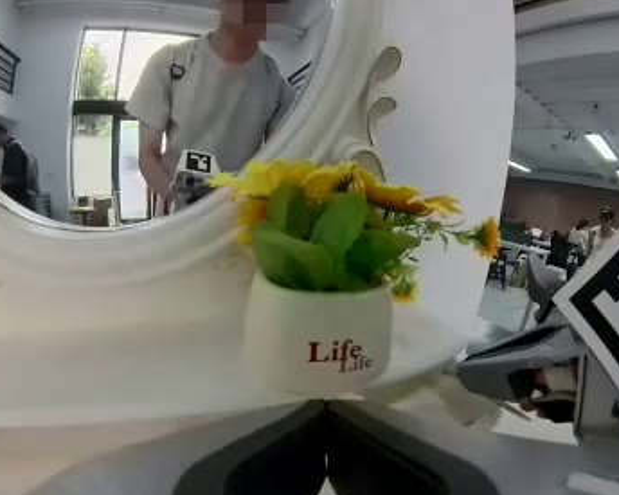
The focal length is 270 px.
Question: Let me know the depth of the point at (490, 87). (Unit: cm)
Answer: 40.3

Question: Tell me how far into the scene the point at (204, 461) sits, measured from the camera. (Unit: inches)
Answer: 2.3

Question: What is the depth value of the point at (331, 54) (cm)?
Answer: 25.5

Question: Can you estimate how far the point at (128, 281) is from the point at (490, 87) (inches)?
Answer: 24.2

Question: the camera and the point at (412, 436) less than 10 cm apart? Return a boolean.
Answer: true

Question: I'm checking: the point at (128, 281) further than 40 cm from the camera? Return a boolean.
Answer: false

